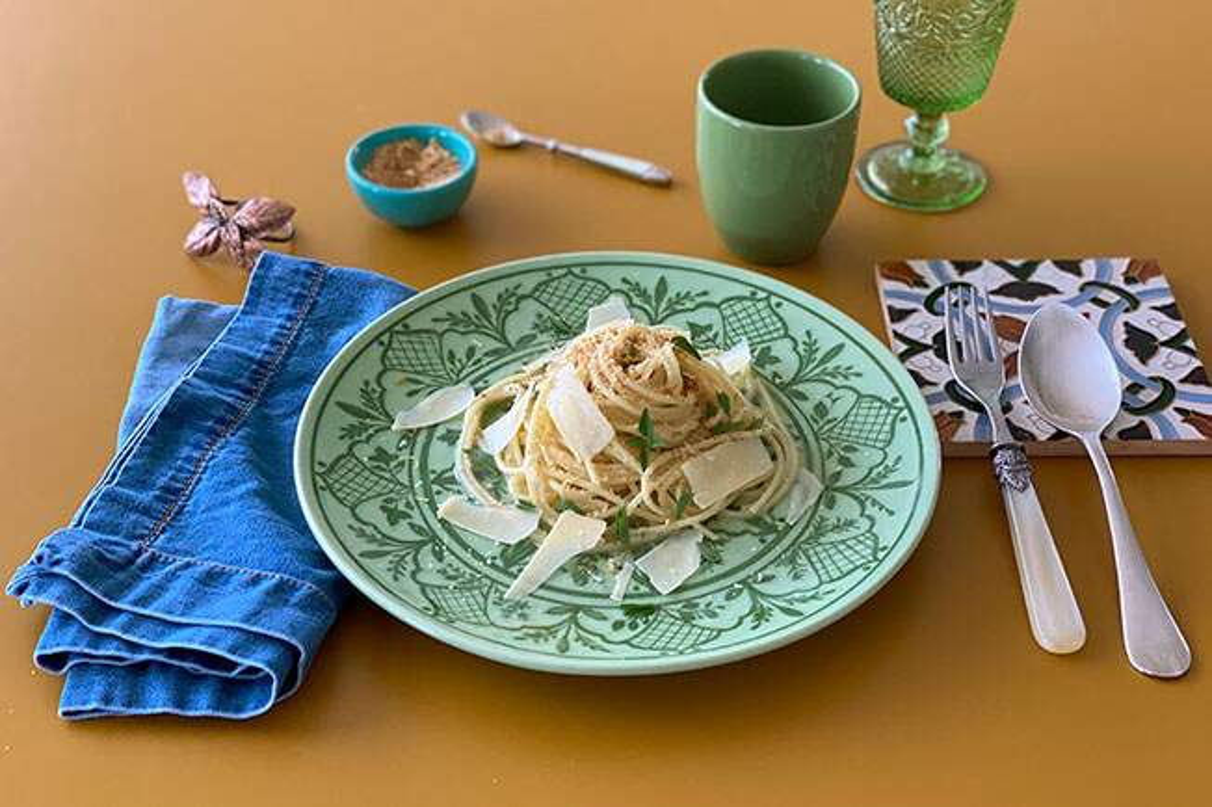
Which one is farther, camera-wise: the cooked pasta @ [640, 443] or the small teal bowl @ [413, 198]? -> The small teal bowl
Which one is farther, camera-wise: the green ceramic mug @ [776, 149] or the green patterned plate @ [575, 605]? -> The green ceramic mug
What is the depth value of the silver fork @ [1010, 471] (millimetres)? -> Around 927 millimetres
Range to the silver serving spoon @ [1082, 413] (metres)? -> Around 0.954 metres
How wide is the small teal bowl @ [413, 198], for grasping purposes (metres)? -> Around 0.064 metres
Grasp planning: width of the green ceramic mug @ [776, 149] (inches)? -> Around 2.9 inches
